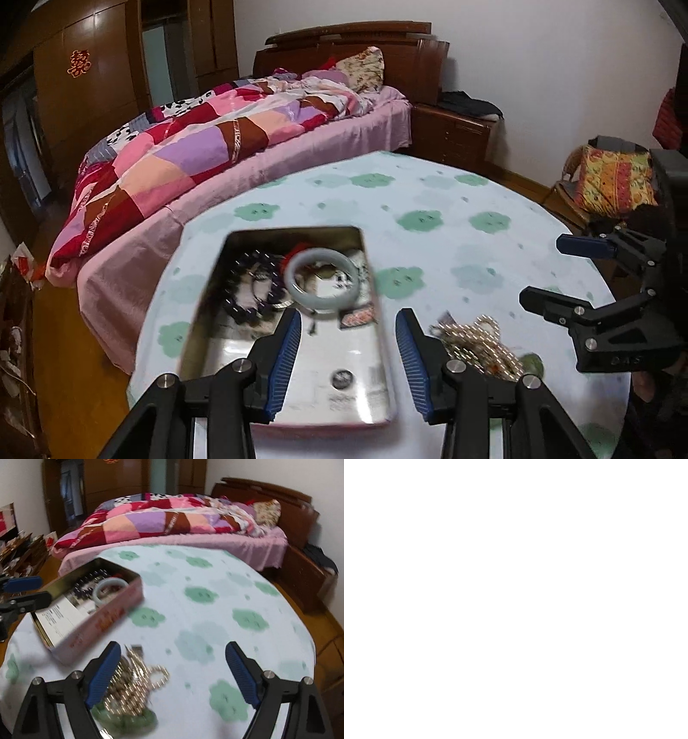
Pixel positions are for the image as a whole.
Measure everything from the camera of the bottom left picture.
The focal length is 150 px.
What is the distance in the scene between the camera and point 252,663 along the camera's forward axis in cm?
7.8

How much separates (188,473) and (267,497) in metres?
2.06

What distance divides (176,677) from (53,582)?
28.3cm

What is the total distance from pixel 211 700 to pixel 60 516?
13.741ft

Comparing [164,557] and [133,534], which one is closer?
[164,557]

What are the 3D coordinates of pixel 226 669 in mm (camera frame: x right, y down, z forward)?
(74, 95, 184)

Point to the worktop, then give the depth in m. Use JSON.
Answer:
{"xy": [201, 606], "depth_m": 0.273}

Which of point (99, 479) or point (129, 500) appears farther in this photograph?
point (99, 479)

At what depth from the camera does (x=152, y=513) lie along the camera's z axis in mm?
908

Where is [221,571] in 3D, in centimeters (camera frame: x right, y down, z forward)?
(11.9, -6.7, 35.4)

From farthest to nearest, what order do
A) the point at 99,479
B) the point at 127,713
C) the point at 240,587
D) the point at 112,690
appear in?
the point at 99,479, the point at 240,587, the point at 112,690, the point at 127,713

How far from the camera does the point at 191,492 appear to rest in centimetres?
280.2

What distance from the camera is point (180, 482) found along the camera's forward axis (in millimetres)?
2567

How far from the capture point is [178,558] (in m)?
0.39

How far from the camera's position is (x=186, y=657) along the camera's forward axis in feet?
0.66

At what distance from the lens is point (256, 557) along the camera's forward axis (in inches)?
44.22

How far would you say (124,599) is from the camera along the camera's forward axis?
0.798 feet

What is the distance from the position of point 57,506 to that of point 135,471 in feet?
6.40
